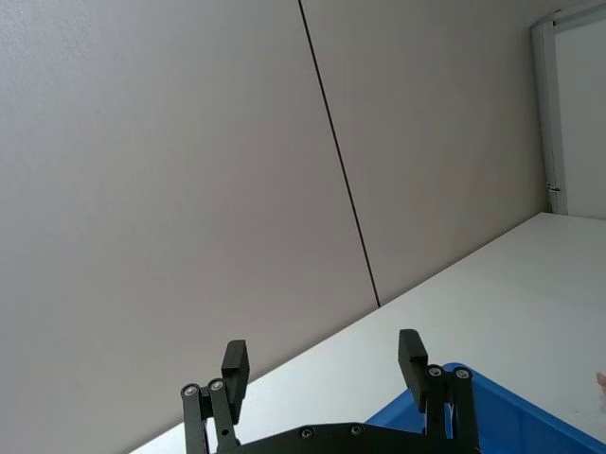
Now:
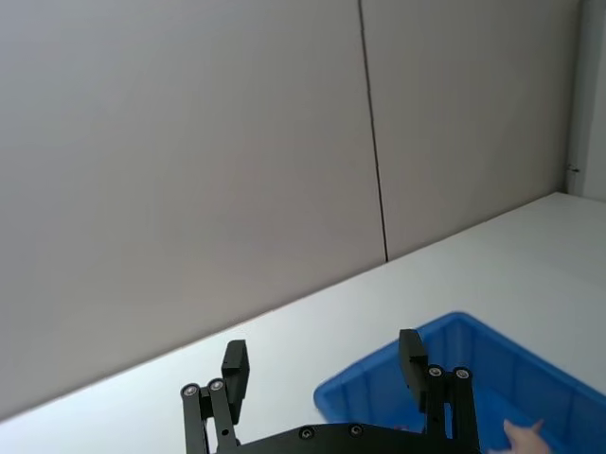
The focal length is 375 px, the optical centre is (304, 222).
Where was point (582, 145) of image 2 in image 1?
[558, 164]
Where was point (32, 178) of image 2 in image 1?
out of view
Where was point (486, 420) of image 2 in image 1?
out of view
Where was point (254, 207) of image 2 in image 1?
[231, 269]
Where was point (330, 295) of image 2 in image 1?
[322, 351]
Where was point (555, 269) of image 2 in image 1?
[550, 296]
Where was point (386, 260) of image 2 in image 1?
[378, 305]
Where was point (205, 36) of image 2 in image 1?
[163, 106]
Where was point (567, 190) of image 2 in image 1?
[552, 210]
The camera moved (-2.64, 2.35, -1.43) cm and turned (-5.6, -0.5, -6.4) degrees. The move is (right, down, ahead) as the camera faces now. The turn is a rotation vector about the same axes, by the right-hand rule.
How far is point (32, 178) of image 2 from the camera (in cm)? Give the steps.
Same point in image 1: out of view, so can't triangulate
Depth by eye ≈ 39.6 cm
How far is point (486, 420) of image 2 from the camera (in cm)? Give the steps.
Same point in image 1: out of view, so can't triangulate
Depth by eye ≈ 34.1 cm
